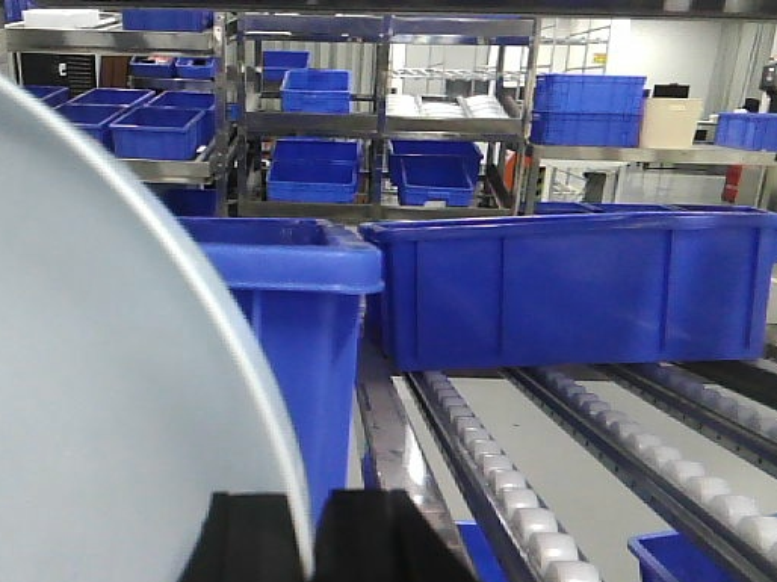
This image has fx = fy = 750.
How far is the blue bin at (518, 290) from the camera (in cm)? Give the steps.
Actual span ≈ 45.2 cm
Edge pixels: (382, 295), (769, 282)
Span in pixels = √((769 − 382)² + (295 − 282)²) = 387 px
Distance = focal length × actual span / span in pixels = 750 × 45.2 / 387 = 87.6 cm
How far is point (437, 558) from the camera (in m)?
0.094
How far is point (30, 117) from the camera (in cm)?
11.8
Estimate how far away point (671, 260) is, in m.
0.876
